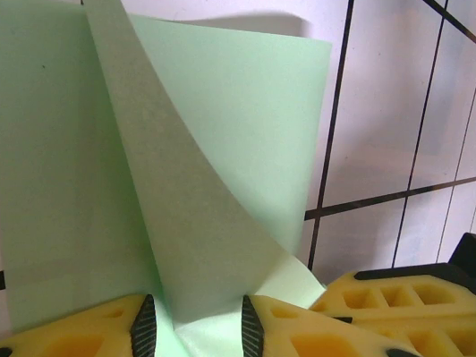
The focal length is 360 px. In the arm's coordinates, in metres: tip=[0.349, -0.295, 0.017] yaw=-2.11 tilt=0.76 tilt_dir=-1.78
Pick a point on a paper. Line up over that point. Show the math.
Paper: at (203, 190)
Where the gripper would land: (184, 302)
Error right in the picture: about 0.006 m
Error up in the picture: about 0.031 m
Picture right, in the arm's axes = (cos(yaw), sin(yaw)) = (cos(-2.11), sin(-2.11)) = (-0.513, -0.858)
Picture up, in the arm's axes = (-sin(yaw), cos(yaw)) = (0.858, -0.513)
Move = error right * picture right + error up * picture up = 0.006 * (-0.513, -0.858) + 0.031 * (0.858, -0.513) = (0.024, -0.021) m
Target = tip + move = (0.349, -0.295) + (0.024, -0.021) = (0.373, -0.316) m
Distance to move = sqrt(0.024^2 + (-0.021)^2) = 0.032 m
Lined up to begin with (within 0.02 m)? 0.032 >= 0.02, so no
